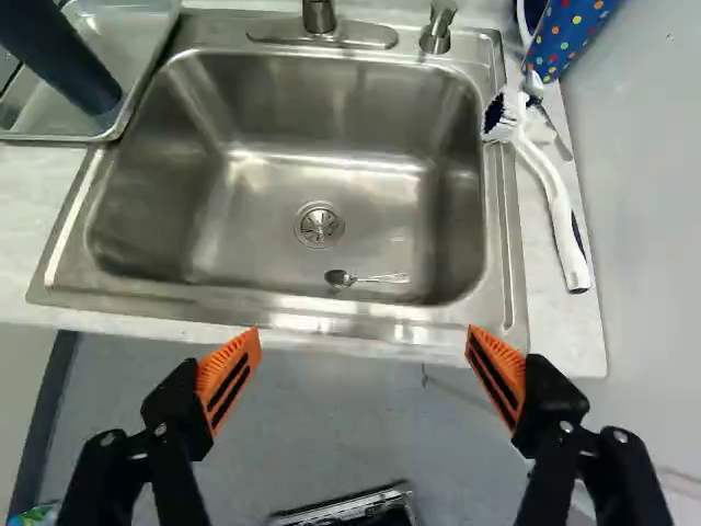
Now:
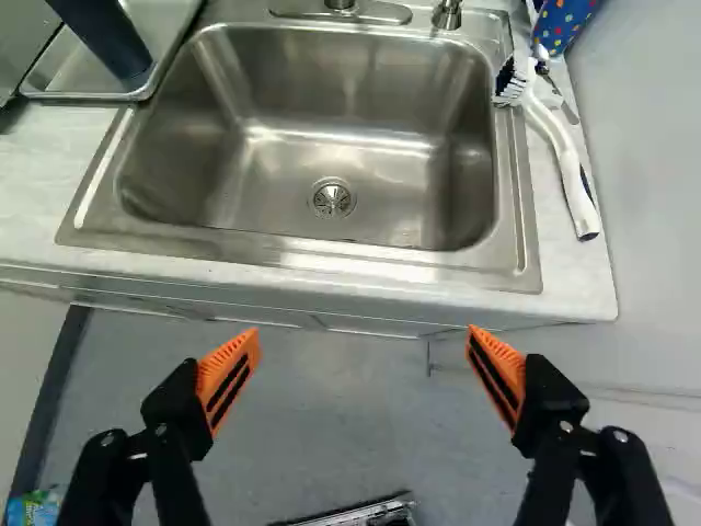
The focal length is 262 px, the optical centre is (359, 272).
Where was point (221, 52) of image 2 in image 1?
[197, 79]
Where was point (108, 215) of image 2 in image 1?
[80, 271]
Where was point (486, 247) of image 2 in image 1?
[474, 300]
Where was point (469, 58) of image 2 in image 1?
[458, 85]
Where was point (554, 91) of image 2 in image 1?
[547, 123]
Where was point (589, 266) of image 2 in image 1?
[579, 322]
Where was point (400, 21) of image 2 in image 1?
[385, 45]
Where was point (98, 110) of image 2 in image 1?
[66, 150]
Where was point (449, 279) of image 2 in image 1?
[438, 340]
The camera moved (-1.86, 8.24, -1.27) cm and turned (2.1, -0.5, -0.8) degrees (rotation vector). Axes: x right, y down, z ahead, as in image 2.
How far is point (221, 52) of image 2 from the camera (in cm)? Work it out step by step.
In image 1: (197, 79)
Lens distortion: small
With the camera's turn undone = (197, 79) rotated by (-2.1, 0.5, 0.8) degrees = (207, 92)
Parallax in y = 92 − 52 = 40 px
Pixels from centre = 92 − 272 = -180 px
Depth = (focal length × move down − pixels from centre × move ahead) / parallax = (262 × 8.24 − (-180) × (-1.27)) / 40 = (2158.88 − 228.6) / 40 = 1930.28 / 40 = 48.3 cm
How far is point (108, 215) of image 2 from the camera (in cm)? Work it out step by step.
In image 1: (80, 271)
Lens distortion: small
With the camera's turn undone = (80, 271) rotated by (-2.1, 0.5, 0.8) degrees = (85, 277)
Parallax in y = 277 − 215 = 62 px
Pixels from centre = 277 − 272 = 5 px
Depth = (focal length × move down − pixels from centre × move ahead) / parallax = (262 × 8.24 − 5 × (-1.27)) / 62 = (2158.88 − (-6.35)) / 62 = 2165.23 / 62 = 34.9 cm
